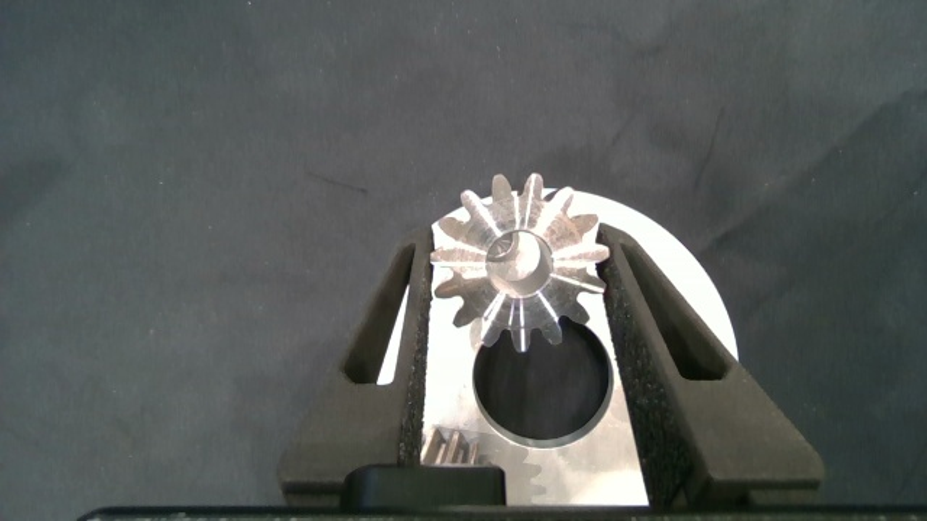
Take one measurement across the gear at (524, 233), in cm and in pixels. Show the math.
Physical size ≈ 3.7 cm
Opposite edges: (507, 329), (535, 174)
Size in the image = √((535 - 507)² + (329 - 174)²) = 158 px
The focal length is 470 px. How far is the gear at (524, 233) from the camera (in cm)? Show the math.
Distance = focal length · physical size / size in the image = 470 · 3.7 / 158 = 11.0 cm
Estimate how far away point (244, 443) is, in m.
0.192
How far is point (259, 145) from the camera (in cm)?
18.5
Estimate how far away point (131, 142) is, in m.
0.190
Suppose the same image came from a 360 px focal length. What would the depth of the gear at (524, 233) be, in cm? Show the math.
Distance = focal length · physical size / size in the image = 360 · 3.7 / 158 = 8.4 cm
